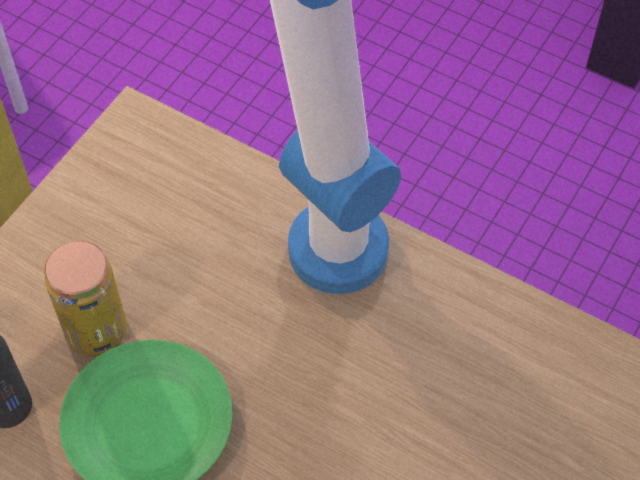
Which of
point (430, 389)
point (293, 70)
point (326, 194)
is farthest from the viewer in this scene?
point (430, 389)

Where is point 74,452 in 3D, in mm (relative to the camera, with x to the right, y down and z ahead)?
(-289, 250, 1452)

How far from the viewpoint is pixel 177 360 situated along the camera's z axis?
1521 millimetres

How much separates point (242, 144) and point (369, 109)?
941 mm

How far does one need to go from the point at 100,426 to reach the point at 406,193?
3.794ft

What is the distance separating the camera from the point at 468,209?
2486mm

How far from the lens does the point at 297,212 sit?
5.439 feet

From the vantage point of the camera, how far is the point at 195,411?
1.497 m

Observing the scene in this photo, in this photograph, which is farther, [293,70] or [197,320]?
[197,320]

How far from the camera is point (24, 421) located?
1495 mm

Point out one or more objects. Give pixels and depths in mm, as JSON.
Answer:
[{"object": "plate", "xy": [146, 414], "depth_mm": 1495}]

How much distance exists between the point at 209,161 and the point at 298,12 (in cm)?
58.4

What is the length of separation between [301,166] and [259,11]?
4.611 feet

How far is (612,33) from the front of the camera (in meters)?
2.560

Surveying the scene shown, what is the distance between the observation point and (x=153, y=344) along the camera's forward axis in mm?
1526

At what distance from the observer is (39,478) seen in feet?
4.774

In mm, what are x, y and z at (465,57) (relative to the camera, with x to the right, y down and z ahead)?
(318, -399, 2702)

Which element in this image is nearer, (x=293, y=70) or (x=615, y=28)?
(x=293, y=70)
